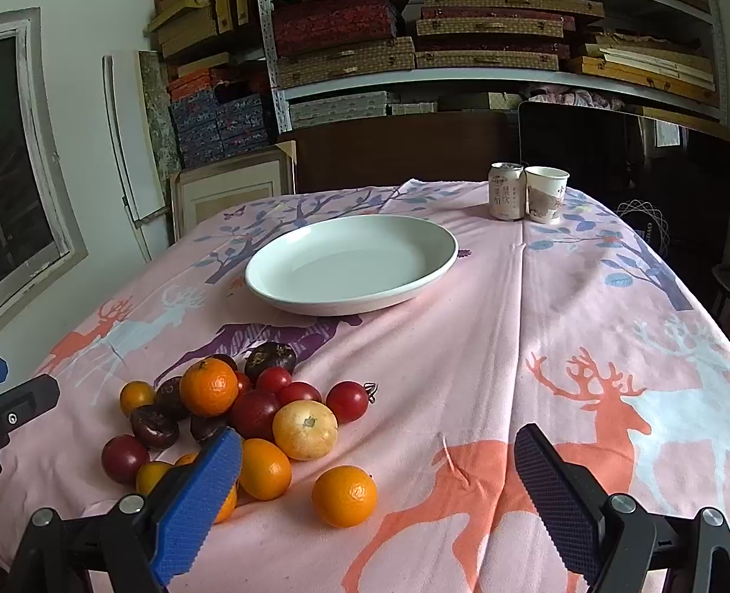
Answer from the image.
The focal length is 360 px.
Estimate depth: the spot at pixel (232, 572). Use centimeters. Leave out the unit.
15.2

Let me know the depth of the spot at pixel (631, 485). Use centimeters. Leave out the unit.
15.8

Which one is deeper in the image, the spot at pixel (392, 47) or the spot at pixel (205, 176)?
spot at pixel (205, 176)

Measured from the camera, is the spot at pixel (686, 268) farther than the spot at pixel (346, 411)? Answer yes or no.
yes

